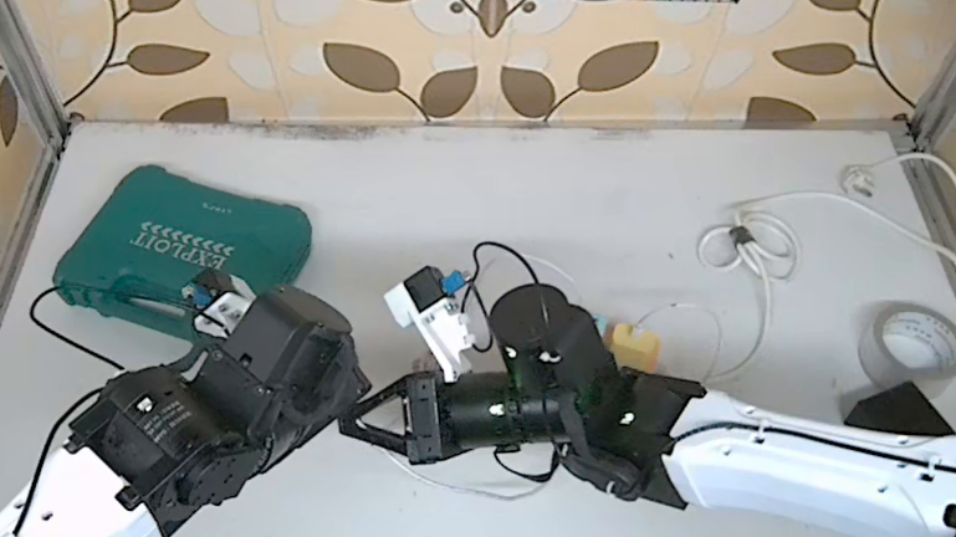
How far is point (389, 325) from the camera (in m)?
0.721
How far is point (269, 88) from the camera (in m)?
1.222
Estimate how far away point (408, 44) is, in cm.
116.3
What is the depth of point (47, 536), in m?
0.462
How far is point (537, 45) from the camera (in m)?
1.168
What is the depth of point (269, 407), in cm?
54.3
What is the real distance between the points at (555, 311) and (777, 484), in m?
0.175
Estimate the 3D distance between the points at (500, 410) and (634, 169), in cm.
61.4
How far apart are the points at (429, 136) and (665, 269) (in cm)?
35.9
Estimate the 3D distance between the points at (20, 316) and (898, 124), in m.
1.160
